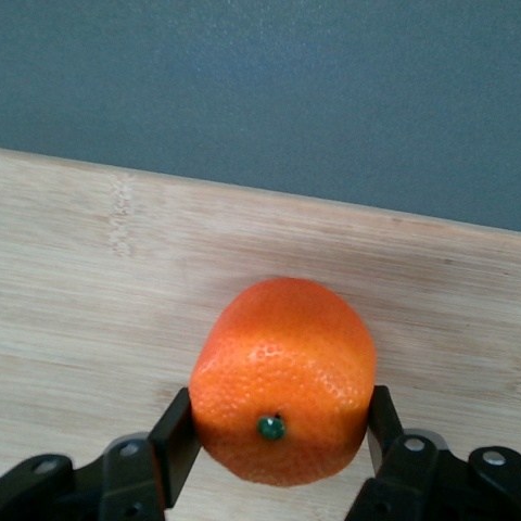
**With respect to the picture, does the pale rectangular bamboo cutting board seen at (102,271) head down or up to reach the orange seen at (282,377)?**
down

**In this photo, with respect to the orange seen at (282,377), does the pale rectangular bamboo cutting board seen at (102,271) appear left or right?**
left

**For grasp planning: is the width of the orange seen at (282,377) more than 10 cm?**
no

